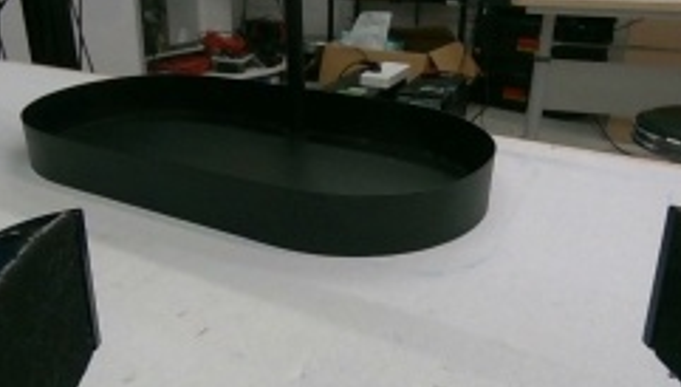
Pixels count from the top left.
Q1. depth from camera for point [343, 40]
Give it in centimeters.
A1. 265.7

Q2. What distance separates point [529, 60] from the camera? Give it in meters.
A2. 2.755

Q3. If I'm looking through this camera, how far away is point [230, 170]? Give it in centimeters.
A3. 36.6

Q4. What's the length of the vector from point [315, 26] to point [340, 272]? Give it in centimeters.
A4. 315.7

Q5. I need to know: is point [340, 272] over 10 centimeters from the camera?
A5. Yes.

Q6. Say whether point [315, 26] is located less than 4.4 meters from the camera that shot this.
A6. Yes.

